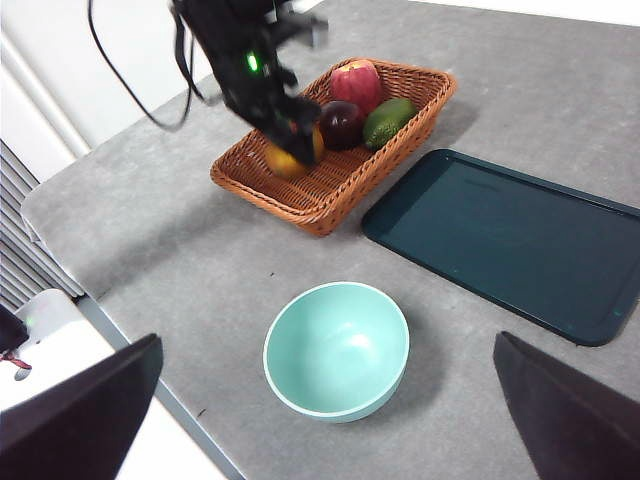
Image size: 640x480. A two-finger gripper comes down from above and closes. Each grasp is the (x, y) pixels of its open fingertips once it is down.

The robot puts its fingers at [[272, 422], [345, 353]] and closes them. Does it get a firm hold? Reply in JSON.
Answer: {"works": true}

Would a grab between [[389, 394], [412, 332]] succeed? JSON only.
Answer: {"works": false, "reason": "too_narrow"}

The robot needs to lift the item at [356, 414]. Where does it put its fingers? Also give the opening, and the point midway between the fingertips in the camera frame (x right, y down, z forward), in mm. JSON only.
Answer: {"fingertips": [[266, 398], [338, 363]], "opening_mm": 68, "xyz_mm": [-22, 121, 385]}

